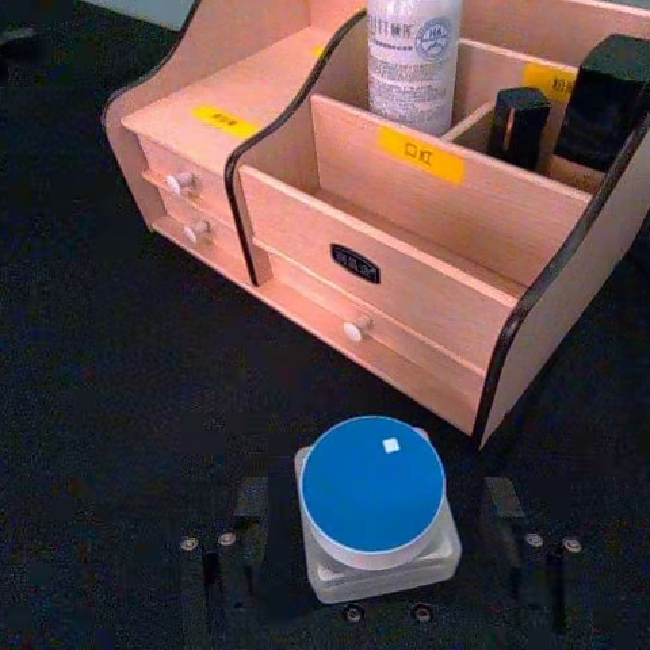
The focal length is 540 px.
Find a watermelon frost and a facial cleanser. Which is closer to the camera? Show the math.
Watermelon frost: at (371, 505), depth ≈ 18.9 cm
Facial cleanser: at (412, 57), depth ≈ 24.6 cm
Comparison: 18.9 < 24.6
Closer to the camera: watermelon frost
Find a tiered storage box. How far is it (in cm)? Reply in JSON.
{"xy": [409, 224], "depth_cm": 29.8}
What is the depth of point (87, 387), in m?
0.299
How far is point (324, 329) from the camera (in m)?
0.308
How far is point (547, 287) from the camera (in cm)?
20.0
